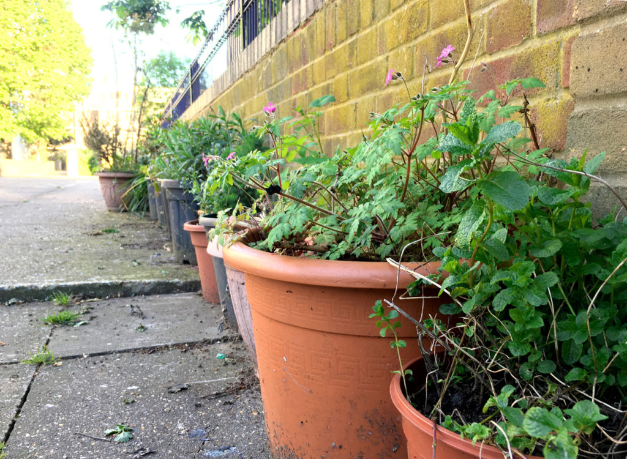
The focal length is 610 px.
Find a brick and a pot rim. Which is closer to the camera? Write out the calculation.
Brick: at (521, 68), depth ≈ 98.8 cm
Pot rim: at (322, 269), depth ≈ 89.8 cm
Depths: 89.8 < 98.8
Closer: pot rim
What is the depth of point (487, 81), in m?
1.05
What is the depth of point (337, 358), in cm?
91.7
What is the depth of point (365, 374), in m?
0.91
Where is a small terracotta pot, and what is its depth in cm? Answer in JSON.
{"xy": [203, 261], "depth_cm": 181.7}
